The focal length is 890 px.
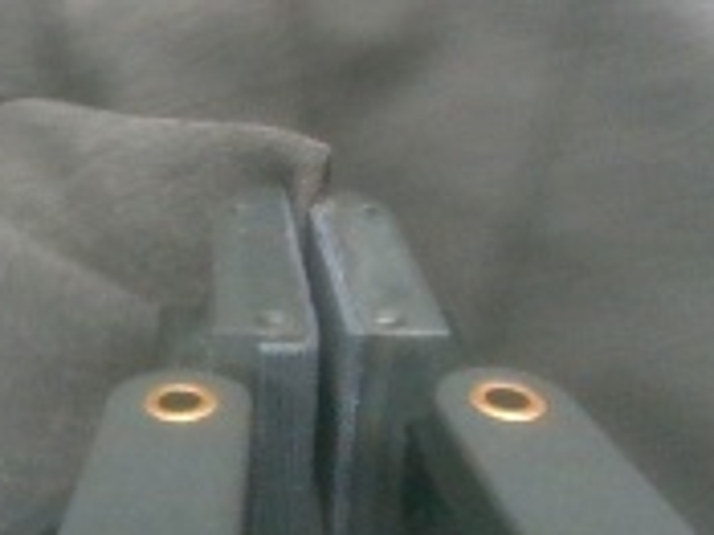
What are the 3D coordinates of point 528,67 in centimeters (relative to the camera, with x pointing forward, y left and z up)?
(19.5, -3.6, 4.3)

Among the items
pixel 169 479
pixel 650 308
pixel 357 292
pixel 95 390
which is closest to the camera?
pixel 169 479

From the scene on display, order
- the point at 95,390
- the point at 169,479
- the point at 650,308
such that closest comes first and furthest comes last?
the point at 169,479 → the point at 95,390 → the point at 650,308

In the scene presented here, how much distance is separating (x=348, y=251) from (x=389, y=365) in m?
0.02

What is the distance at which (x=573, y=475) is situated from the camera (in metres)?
0.07

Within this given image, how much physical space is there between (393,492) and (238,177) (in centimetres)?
6.7

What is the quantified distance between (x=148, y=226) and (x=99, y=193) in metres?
0.01

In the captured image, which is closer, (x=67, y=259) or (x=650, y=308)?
(x=67, y=259)

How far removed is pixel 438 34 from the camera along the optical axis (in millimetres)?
196

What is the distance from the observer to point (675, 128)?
0.19m

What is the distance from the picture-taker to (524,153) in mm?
191

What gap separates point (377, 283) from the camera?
9.2cm

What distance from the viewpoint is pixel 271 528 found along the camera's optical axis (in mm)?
87

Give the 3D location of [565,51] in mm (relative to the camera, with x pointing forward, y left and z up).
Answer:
(196, -44, 47)

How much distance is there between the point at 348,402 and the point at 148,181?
0.07 m

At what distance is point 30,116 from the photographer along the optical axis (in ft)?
0.51

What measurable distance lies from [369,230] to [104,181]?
0.06 metres

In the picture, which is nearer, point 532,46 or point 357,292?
point 357,292

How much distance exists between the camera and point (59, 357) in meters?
0.13

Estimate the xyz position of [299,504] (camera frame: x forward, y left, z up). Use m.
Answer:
(0.088, 0.006, -0.023)

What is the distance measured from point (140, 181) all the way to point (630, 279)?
100 mm

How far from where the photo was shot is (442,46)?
195mm

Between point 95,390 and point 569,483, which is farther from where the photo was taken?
point 95,390
